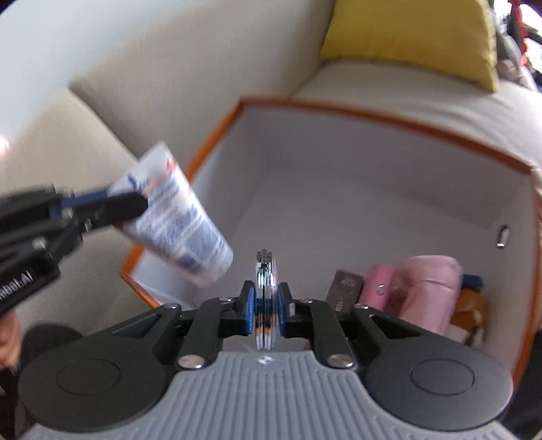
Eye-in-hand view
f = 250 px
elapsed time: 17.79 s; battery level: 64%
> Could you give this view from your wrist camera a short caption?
A black gripper reaches towards an open box of assorted items beside a pale sofa.
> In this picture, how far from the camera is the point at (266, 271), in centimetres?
It's 12.5 centimetres away.
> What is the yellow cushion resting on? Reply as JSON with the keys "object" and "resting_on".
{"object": "yellow cushion", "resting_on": "sofa"}
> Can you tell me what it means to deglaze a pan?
Loosening browned bits with liquid
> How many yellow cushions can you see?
You can see one yellow cushion.
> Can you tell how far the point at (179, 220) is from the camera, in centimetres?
Maybe 15.1 centimetres.
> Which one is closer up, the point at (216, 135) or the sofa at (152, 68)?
the point at (216, 135)
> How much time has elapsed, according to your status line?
17.79 s
